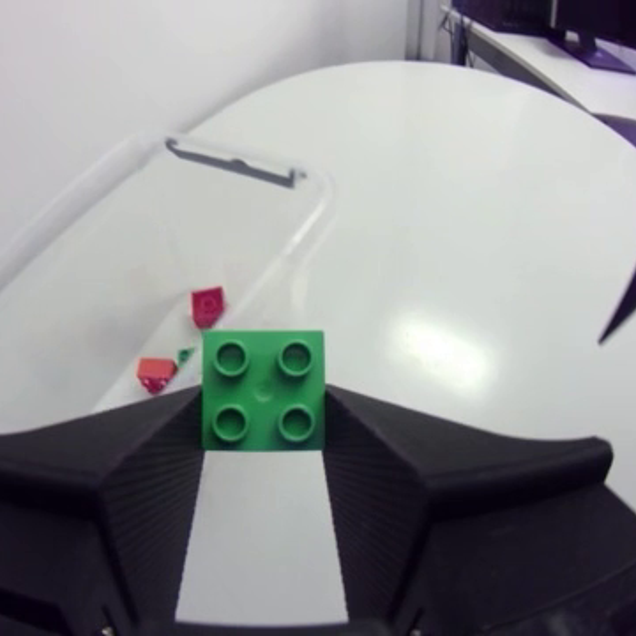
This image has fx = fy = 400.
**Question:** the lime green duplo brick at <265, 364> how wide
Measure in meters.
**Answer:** 0.031 meters

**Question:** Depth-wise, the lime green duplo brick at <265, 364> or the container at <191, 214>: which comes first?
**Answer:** the lime green duplo brick

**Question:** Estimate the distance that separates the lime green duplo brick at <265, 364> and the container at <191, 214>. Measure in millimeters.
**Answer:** 281 millimeters

